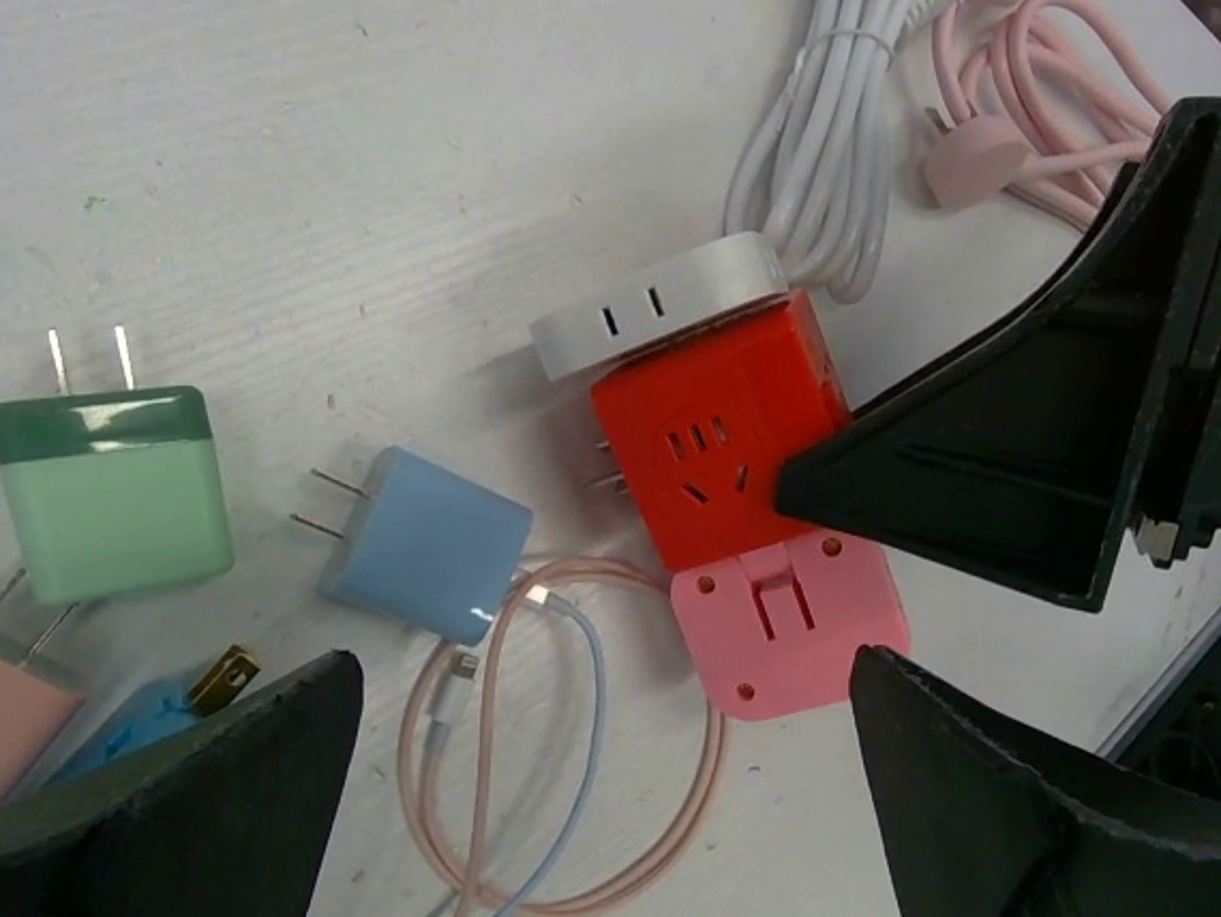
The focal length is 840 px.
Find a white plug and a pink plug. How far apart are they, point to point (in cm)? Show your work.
White plug: at (652, 313), depth ~ 20.5 cm
Pink plug: at (787, 626), depth ~ 24.0 cm
Gap in the image plane ~ 9.0 cm
Depth gap = 24.0 - 20.5 = 3.5 cm
Distance = sqrt(gap in the image plane**2 + depth gap**2) = sqrt(9.0**2 + 3.5**2) = 9.7 cm
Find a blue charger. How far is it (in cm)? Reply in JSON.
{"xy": [420, 543], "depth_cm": 21.5}
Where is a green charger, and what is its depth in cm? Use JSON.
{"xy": [110, 483], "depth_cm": 18.0}
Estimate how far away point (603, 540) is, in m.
0.272
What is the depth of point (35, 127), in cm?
19.3
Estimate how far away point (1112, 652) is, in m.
0.424
